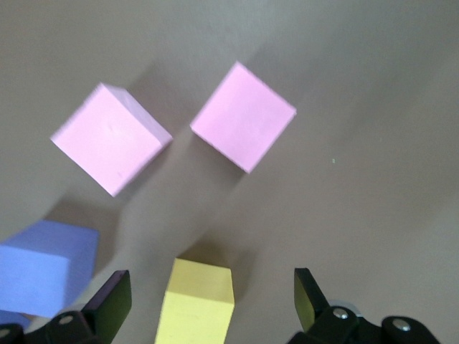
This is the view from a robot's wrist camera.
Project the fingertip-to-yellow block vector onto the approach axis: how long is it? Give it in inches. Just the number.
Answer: 2.8
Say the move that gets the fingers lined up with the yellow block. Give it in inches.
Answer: left by 0.7, down by 2.6
